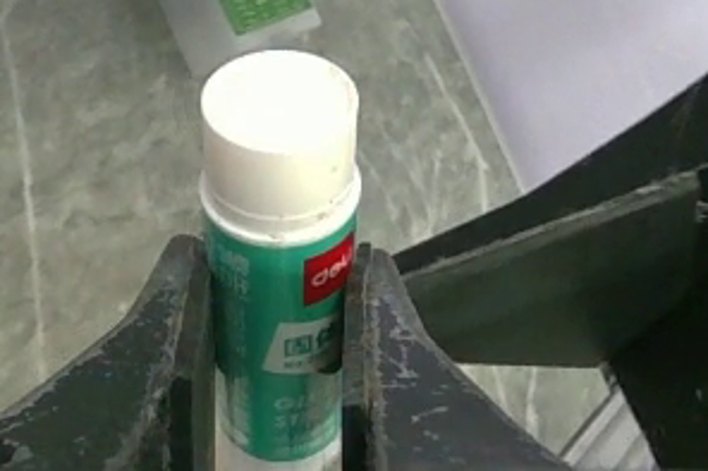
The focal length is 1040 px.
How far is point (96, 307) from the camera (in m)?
0.526
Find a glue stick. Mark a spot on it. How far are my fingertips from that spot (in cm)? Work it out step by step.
Where the fingertips would meet: pixel (297, 264), depth ≈ 14.9 cm
Glue stick: pixel (281, 185), depth ≈ 11.4 cm
Forward = object depth - fingertip depth = 11.4 - 14.9 = -3.5 cm
Right of the fingertips ≈ 0.0 cm
Down from the fingertips ≈ -1.3 cm
Total distance = √(forward² + right² + down²) = √((-3.5)² + 0.0² + (-1.3)²) = 3.7 cm
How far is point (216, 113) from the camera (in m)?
0.115
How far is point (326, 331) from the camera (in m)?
0.107
